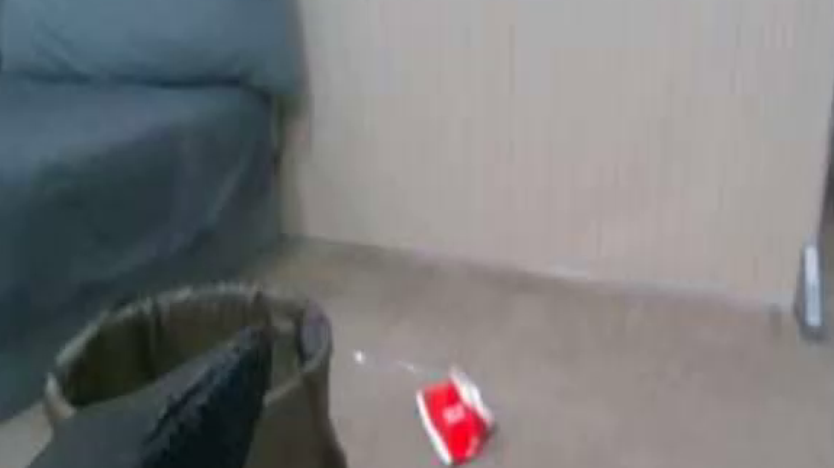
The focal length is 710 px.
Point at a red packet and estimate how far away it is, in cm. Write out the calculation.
Pixel: (454, 415)
Endpoints: (426, 434), (484, 403)
Span in the image = √((484 - 426)² + (434 - 403)²) = 66 px
Real span ≈ 9.3 cm
Depth = focal length · real span / span in the image = 710 · 9.3 / 66 = 100.0 cm
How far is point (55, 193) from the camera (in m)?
1.048
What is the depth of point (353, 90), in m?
1.588
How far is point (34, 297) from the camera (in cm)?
103.0
